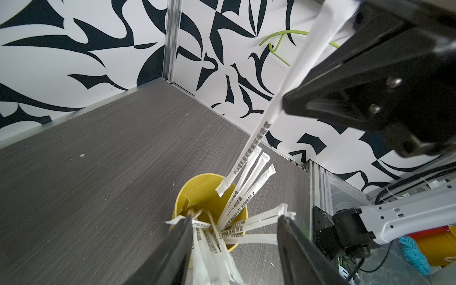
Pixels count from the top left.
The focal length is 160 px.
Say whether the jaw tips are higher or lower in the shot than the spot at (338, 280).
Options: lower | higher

higher

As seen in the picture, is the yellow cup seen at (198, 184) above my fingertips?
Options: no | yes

yes

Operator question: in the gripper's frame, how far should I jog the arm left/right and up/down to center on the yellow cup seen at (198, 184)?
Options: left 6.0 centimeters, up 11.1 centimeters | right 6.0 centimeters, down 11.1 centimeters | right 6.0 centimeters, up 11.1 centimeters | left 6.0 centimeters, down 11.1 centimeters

left 6.0 centimeters, down 11.1 centimeters

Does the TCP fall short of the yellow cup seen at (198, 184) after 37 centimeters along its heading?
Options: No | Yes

No

